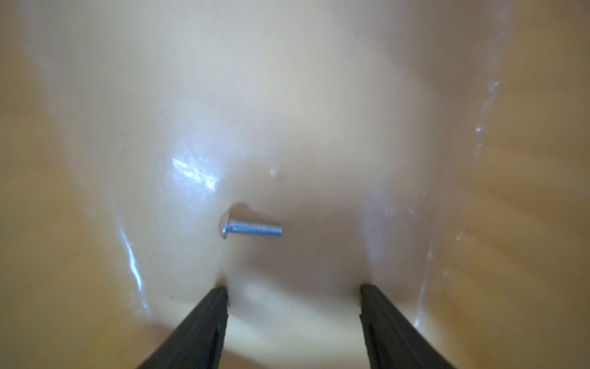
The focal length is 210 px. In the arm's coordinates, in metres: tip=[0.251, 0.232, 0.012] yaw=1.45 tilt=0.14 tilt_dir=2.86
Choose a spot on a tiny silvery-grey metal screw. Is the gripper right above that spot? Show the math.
Tiny silvery-grey metal screw: pixel (230, 224)
Spot straight below the gripper: (292, 299)
Gap right in the picture ≈ -0.025 m
Gap up in the picture ≈ 0.037 m
Picture right, in the arm's axes = (cos(yaw), sin(yaw)) = (cos(1.45), sin(1.45)) = (0.121, 0.993)
Picture up, in the arm's axes = (-sin(yaw), cos(yaw)) = (-0.993, 0.121)
Move = gap right * picture right + gap up * picture up = -0.025 * (0.121, 0.993) + 0.037 * (-0.993, 0.121) = (-0.040, -0.020) m
New position = tip + move = (0.251, 0.232) + (-0.040, -0.020) = (0.211, 0.212) m
Distance to move = sqrt((-0.040)^2 + (-0.020)^2) = 0.045 m
Lined up (within 0.02 m)? 0.045 >= 0.02, so no
